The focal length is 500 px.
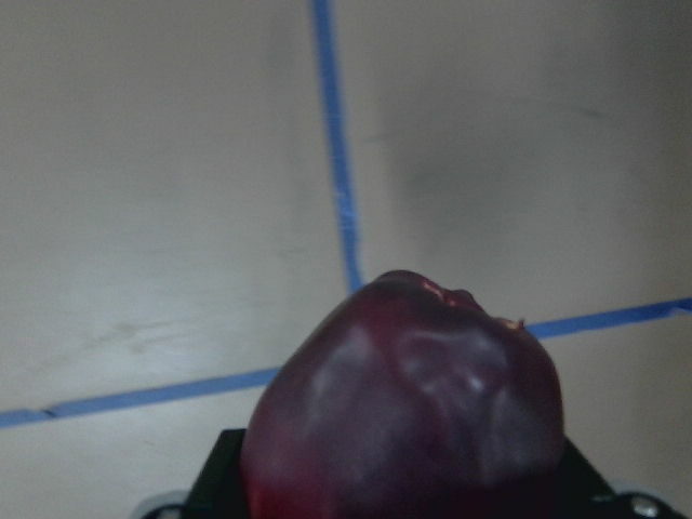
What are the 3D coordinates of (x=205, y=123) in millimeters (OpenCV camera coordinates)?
(-71, -68, 251)

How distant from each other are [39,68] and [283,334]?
180 millimetres

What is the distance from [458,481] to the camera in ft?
0.370

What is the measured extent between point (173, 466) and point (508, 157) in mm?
258

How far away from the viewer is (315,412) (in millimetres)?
117

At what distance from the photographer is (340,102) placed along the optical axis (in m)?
0.251

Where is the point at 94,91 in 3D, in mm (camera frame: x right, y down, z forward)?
(-124, -82, 245)

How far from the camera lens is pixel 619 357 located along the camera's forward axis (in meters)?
0.290

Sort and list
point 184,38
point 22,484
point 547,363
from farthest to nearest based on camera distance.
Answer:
point 22,484
point 184,38
point 547,363

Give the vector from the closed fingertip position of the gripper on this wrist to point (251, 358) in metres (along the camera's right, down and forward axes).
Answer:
(-0.066, -0.002, 0.121)

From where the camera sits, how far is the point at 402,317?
12.3 cm

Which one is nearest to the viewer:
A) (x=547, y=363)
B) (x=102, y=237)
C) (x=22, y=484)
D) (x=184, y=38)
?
(x=547, y=363)

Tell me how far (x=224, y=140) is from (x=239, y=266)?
6.6 cm

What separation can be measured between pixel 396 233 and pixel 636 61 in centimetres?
14.7

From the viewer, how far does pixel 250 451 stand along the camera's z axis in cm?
12.5

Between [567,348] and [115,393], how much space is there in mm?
258

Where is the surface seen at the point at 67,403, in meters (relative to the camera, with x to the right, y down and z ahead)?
(-0.159, 0.082, 0.284)

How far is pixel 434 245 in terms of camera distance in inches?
10.63

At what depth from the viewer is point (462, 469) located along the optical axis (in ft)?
0.370

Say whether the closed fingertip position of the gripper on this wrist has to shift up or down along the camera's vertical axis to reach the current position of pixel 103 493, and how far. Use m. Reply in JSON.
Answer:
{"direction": "down", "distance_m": 0.082}

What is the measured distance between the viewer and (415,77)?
24.9 centimetres

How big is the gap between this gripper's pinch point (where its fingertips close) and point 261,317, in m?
0.133

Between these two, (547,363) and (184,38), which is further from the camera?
(184,38)

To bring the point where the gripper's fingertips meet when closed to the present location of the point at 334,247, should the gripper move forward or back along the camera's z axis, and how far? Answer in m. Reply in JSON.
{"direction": "forward", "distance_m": 0.108}

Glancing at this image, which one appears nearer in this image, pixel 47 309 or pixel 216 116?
pixel 216 116

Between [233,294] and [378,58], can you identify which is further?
[233,294]
